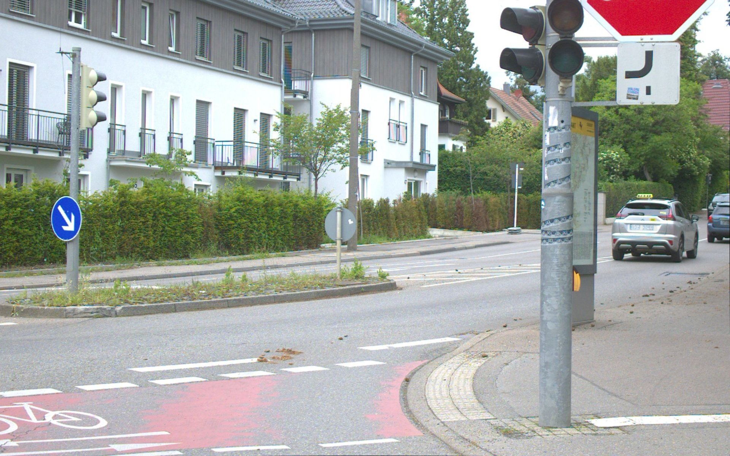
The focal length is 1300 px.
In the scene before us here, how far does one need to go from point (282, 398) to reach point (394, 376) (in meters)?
1.64

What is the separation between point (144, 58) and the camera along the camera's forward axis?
43.9m

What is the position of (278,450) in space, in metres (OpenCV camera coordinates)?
(-0.52, 1.41, 8.15)

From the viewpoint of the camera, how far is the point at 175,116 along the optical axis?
150 ft

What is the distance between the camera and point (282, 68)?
5338 cm

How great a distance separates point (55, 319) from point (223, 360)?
15.1 ft

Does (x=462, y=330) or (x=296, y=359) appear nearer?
(x=296, y=359)

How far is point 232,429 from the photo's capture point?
8883 mm

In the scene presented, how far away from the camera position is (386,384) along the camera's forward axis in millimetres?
11275

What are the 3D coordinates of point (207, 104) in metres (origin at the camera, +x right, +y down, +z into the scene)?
(-5.66, -4.31, 47.61)

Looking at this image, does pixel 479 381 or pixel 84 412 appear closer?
pixel 84 412

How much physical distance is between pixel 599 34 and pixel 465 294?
41.9 feet

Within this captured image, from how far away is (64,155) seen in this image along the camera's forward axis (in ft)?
127

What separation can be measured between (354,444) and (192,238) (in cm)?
2614

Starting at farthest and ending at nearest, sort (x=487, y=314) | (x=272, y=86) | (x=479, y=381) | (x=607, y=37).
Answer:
1. (x=272, y=86)
2. (x=487, y=314)
3. (x=479, y=381)
4. (x=607, y=37)

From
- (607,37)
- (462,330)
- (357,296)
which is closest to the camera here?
(607,37)

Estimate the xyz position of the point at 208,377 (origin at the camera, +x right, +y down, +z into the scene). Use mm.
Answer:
(-1372, 1363, 11558)

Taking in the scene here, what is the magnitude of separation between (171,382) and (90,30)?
31513 millimetres

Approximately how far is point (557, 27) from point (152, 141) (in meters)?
36.5

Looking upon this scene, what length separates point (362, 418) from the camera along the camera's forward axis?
375 inches

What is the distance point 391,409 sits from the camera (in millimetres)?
10040

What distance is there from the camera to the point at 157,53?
44530 millimetres

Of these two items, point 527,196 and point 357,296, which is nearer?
point 357,296
